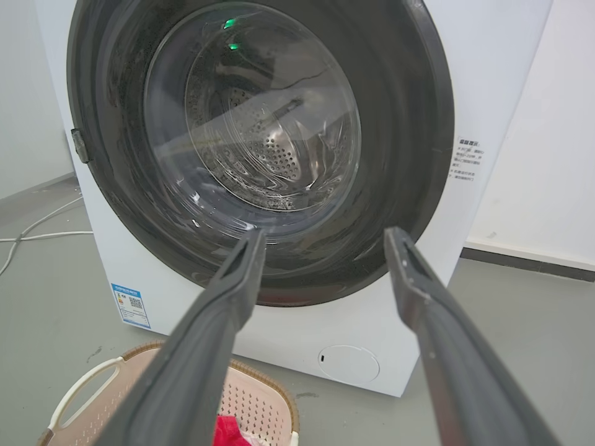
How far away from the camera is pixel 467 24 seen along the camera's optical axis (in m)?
0.288

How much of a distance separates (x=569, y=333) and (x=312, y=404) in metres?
0.733

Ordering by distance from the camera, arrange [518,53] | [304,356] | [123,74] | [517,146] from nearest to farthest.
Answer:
1. [518,53]
2. [123,74]
3. [304,356]
4. [517,146]

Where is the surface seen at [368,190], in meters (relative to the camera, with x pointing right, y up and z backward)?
(0.088, 0.041, -0.378)

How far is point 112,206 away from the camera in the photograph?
497 mm

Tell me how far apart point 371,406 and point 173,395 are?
0.654 meters

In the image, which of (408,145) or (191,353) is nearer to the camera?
(191,353)

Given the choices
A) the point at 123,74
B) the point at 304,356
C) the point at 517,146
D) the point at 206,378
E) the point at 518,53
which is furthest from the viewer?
the point at 517,146

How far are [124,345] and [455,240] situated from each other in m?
0.718

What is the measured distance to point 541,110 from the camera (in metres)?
0.777

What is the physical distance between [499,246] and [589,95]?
503 mm

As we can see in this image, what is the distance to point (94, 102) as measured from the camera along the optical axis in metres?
0.427

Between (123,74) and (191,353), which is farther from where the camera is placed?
(123,74)

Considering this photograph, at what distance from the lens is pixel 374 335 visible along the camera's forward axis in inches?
20.73

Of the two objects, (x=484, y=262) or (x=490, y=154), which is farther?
(x=484, y=262)

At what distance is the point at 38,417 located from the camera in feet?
1.861

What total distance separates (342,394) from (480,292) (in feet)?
1.860

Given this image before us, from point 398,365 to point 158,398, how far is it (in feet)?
1.880

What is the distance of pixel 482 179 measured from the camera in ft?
1.153

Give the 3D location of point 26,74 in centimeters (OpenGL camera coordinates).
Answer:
(-91.7, 50.4, -105.5)

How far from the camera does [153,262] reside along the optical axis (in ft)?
1.920

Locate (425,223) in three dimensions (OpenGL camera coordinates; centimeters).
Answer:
(15.0, -0.1, -35.0)

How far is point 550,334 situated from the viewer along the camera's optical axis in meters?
0.767
